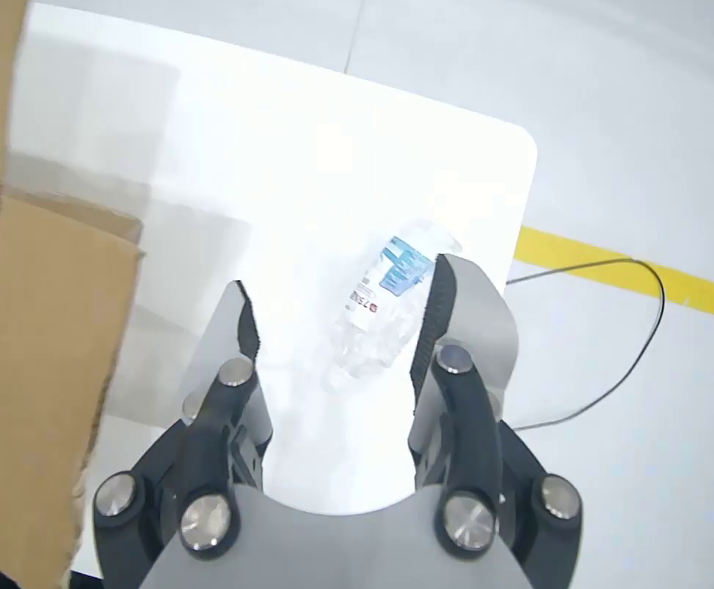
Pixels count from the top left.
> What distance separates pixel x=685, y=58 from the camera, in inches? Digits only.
38.7
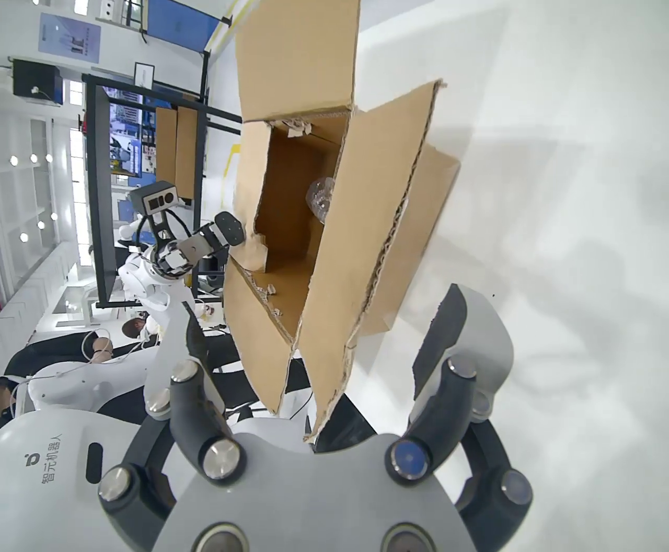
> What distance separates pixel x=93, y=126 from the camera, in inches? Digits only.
29.0
